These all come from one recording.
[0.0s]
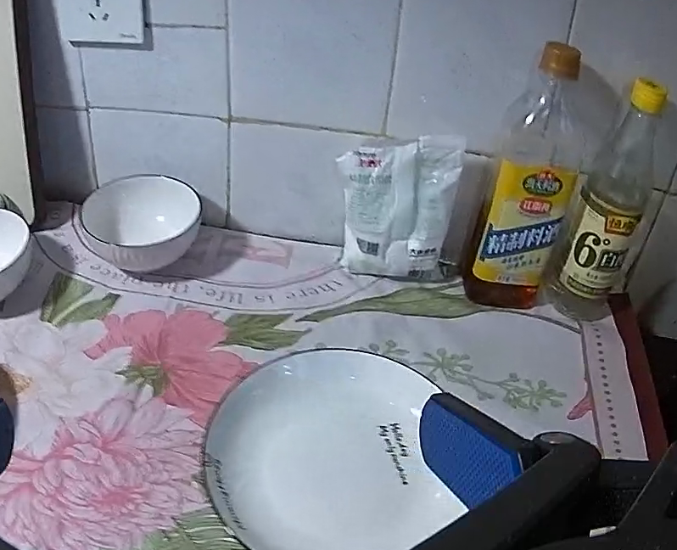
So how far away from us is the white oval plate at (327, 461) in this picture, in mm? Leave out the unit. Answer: 466
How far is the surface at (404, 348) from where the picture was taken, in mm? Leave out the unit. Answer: 566
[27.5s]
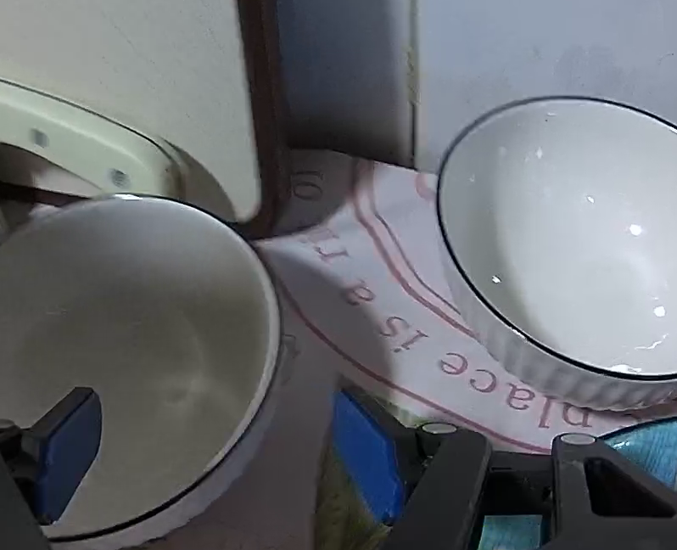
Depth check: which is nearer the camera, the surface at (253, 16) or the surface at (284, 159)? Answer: surface at (253, 16)
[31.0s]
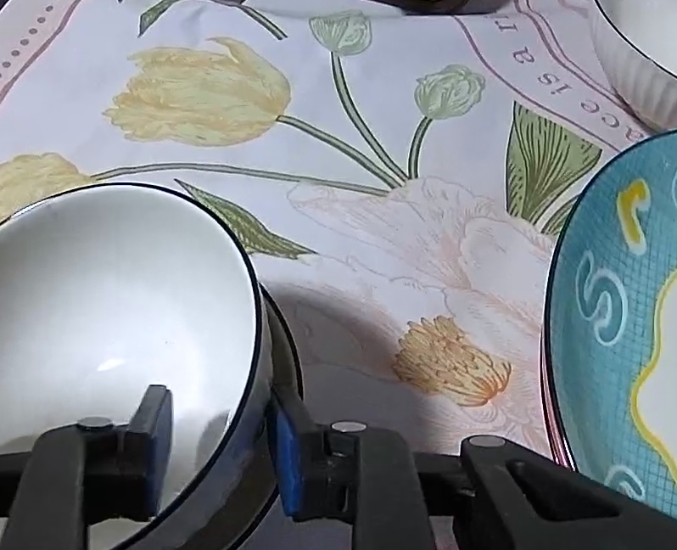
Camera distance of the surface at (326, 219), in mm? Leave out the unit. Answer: 271
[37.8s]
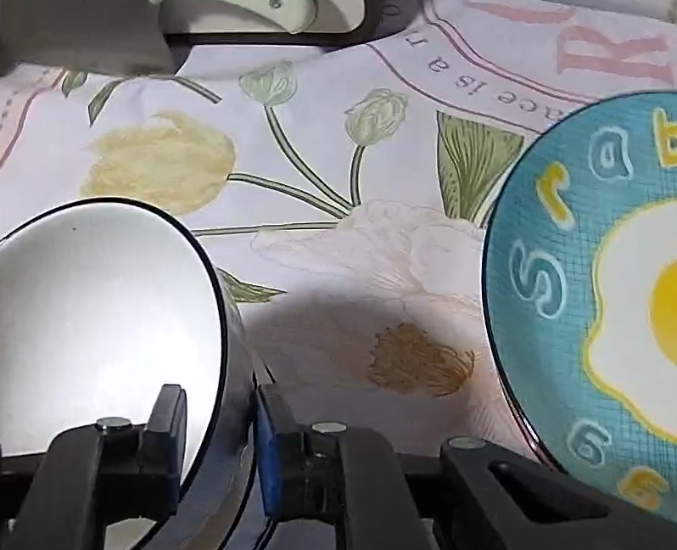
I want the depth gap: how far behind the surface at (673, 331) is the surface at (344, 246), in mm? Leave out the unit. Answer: 69
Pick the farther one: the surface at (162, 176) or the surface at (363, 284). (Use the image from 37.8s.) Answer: surface at (162, 176)
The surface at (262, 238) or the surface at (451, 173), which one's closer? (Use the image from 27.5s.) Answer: surface at (451, 173)
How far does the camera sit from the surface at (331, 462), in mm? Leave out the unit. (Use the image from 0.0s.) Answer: 466
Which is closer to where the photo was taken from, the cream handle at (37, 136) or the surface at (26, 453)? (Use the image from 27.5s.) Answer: surface at (26, 453)
